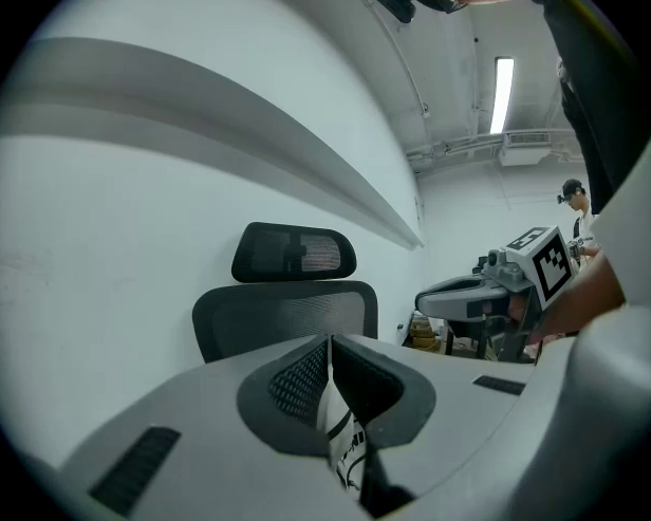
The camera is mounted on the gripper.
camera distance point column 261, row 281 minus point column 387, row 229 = -92.6 cm
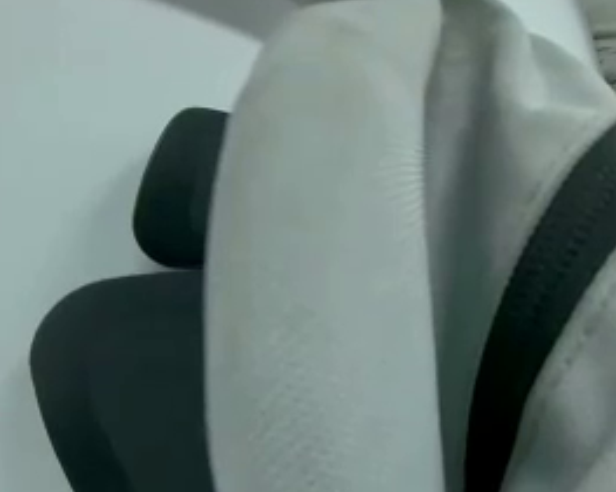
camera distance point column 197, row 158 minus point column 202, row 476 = 8.5 cm
